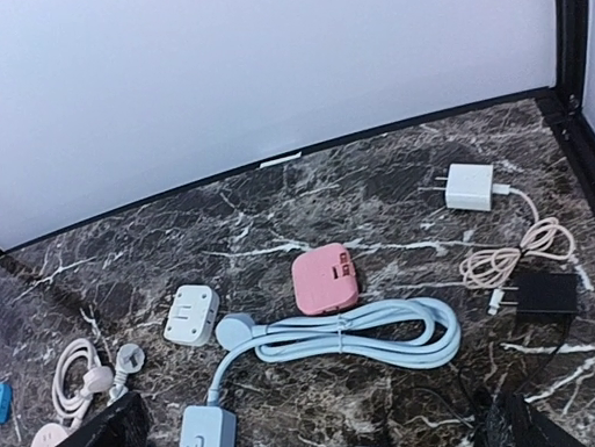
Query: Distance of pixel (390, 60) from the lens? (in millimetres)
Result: Depth: 415 millimetres.
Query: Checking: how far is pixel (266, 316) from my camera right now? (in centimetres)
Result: 38.4 centimetres, roughly.
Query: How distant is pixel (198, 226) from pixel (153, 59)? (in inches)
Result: Around 8.5 inches, point to point.
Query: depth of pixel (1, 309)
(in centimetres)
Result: I'd say 63.3 centimetres.
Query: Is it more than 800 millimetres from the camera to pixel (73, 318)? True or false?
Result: False
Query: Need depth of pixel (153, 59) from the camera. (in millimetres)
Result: About 421 millimetres.
